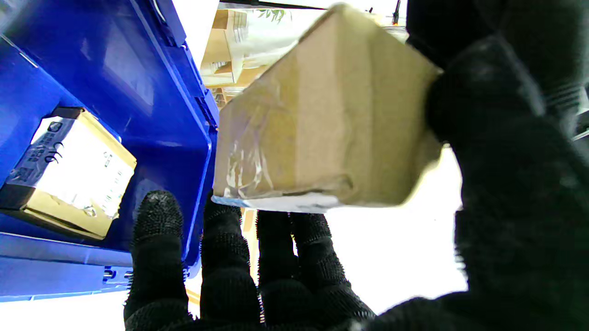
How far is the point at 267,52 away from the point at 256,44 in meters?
0.072

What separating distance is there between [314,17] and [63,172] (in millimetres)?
1247

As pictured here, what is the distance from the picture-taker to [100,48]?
0.712 feet

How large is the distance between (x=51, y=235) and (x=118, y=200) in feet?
0.247

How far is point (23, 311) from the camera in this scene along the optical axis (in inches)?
9.56

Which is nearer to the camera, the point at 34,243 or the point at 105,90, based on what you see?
the point at 34,243

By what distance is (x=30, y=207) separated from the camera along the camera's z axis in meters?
0.210

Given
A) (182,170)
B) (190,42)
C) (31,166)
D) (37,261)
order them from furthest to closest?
1. (190,42)
2. (182,170)
3. (31,166)
4. (37,261)

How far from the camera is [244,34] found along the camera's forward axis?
1.174 meters

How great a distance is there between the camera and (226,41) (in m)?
1.160

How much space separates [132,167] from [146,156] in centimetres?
2.7

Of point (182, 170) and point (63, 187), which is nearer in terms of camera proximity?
point (63, 187)

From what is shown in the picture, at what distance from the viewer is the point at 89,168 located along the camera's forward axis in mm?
267

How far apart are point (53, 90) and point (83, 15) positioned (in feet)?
0.360

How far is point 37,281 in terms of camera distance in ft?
0.360

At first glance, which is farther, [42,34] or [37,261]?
[42,34]

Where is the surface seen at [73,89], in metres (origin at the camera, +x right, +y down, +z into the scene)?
(-0.230, -0.084, 0.266)

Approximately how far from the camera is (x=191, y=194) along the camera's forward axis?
0.336 m

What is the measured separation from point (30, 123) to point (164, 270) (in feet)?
0.857

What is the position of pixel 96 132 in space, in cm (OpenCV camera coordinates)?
(-21.1, -4.0, 27.4)

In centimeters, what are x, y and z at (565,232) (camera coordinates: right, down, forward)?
(4.5, 1.0, 4.0)

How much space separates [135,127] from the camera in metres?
0.329

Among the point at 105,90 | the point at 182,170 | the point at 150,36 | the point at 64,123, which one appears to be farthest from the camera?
the point at 182,170
